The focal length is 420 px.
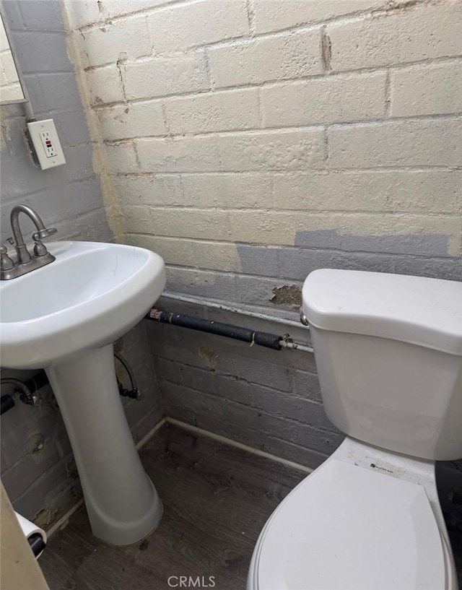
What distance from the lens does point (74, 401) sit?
43.6 inches

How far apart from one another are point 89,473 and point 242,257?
2.50ft

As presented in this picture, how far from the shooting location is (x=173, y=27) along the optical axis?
105cm

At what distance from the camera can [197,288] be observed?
1377 mm

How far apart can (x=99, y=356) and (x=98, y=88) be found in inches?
31.0

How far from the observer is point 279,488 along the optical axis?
1.41m

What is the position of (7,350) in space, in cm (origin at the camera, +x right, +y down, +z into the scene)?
(-41, 10, 78)

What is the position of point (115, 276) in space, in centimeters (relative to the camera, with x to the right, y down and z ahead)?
(-31, -5, 114)

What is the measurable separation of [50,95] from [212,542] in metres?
1.37

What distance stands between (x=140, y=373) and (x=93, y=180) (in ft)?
2.35

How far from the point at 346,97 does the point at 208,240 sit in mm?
543

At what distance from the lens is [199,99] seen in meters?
1.09

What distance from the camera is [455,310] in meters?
0.83

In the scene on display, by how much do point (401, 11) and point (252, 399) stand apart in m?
1.13

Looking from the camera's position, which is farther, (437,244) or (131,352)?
(131,352)

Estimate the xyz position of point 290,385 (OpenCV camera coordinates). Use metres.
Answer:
(0.19, 0.29, 1.33)

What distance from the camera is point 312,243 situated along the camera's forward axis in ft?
3.62

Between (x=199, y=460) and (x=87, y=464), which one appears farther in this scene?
(x=199, y=460)

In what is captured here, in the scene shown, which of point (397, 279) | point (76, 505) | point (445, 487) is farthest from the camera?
point (76, 505)

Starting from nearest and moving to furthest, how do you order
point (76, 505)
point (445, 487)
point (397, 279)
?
point (397, 279)
point (445, 487)
point (76, 505)

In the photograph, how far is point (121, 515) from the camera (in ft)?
4.16

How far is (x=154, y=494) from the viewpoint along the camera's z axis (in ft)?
4.42

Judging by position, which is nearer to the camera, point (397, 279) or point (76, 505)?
point (397, 279)
